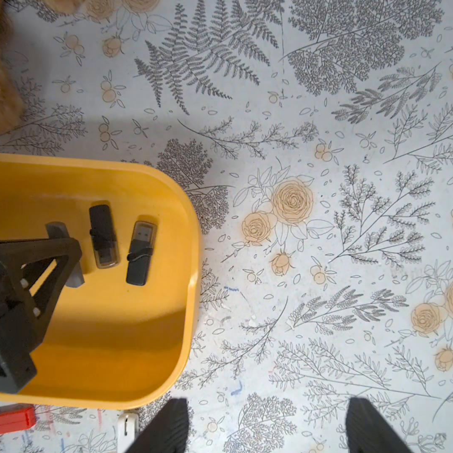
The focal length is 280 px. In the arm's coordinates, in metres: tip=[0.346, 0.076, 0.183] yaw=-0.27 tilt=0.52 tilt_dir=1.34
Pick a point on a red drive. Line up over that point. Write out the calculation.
Red drive: at (0, 423)
Where the gripper would land: (273, 321)
Offset right in the picture ~ -0.251 m
Offset up in the picture ~ -0.088 m
Picture right, in the arm's axes = (cos(yaw), sin(yaw)) = (cos(-0.27), sin(-0.27)) = (0.964, -0.267)
Picture up, in the arm's axes = (-sin(yaw), cos(yaw)) = (0.267, 0.964)
Move = offset right * picture right + offset up * picture up = -0.251 * (0.964, -0.267) + (-0.088) * (0.267, 0.964) = (-0.265, -0.018) m
Target = tip + move = (0.346, 0.076) + (-0.265, -0.018) = (0.081, 0.058) m
Length of the move = sqrt((-0.265)**2 + (-0.018)**2) = 0.266 m
Lined up already (within 0.02 m)? 0.266 >= 0.02, so no
